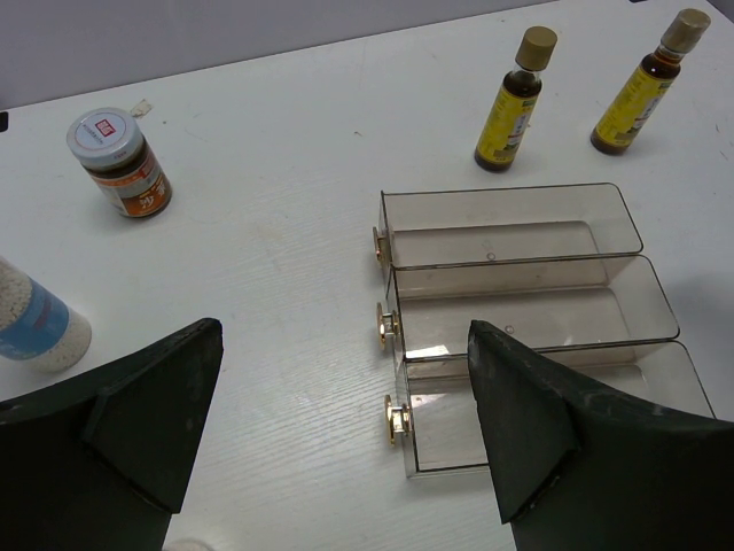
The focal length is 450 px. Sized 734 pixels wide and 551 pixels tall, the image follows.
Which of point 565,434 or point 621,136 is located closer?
point 565,434

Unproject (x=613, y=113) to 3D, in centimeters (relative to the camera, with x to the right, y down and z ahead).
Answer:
(27.9, -18.3, 48.9)

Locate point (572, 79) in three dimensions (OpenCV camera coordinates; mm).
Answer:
(280, -261, 582)

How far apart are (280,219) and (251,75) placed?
0.760 feet

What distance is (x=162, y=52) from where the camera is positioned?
0.549m

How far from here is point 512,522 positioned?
0.105m

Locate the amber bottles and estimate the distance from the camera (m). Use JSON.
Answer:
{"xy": [509, 109], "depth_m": 0.433}

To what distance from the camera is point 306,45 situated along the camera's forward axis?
60.1 centimetres

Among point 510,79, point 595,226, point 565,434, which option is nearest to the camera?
point 565,434

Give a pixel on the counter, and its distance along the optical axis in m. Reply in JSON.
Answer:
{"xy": [275, 263], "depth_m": 0.449}

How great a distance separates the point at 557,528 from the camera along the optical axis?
0.081m

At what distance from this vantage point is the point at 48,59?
1.689 feet

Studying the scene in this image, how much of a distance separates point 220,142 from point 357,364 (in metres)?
0.308

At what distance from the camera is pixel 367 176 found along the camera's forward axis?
502 mm

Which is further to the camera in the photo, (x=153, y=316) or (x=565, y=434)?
(x=153, y=316)

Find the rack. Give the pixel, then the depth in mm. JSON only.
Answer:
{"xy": [521, 262], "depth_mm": 386}

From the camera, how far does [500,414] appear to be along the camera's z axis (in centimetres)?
11.3

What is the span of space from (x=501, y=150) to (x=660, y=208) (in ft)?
0.613

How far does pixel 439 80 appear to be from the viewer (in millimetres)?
576

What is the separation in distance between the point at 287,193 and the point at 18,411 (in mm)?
433
